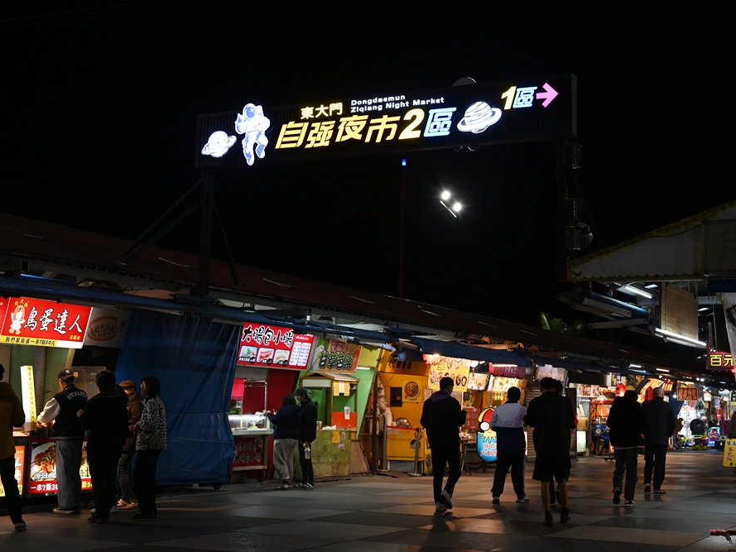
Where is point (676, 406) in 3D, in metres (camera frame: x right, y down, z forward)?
(14.84, 6.28, 40.83)

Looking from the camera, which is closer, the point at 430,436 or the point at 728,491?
the point at 430,436

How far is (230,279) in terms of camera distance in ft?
47.4

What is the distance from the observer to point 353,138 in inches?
511

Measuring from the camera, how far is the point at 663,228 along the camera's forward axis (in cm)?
976

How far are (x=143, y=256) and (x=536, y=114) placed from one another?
6629 mm

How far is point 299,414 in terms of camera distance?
16482 millimetres

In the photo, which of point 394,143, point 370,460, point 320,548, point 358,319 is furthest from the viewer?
point 370,460

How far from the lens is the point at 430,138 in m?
12.6

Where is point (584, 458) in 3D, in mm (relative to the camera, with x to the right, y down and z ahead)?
(7974, 6752, 31396)

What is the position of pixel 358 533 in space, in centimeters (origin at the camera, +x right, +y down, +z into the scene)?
(-12, 314, 1039)

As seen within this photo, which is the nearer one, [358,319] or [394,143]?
[394,143]

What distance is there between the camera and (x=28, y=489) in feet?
40.6

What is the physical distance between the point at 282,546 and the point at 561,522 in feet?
14.0

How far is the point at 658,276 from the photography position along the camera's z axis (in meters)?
9.70

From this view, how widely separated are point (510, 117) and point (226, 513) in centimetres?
703

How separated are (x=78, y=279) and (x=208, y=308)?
1.86 metres

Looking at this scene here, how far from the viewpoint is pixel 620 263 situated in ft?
32.5

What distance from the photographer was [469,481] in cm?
1917

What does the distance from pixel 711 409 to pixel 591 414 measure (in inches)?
757

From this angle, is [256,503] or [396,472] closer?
[256,503]

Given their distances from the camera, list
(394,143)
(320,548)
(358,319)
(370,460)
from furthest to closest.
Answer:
(370,460)
(358,319)
(394,143)
(320,548)

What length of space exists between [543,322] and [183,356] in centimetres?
3195
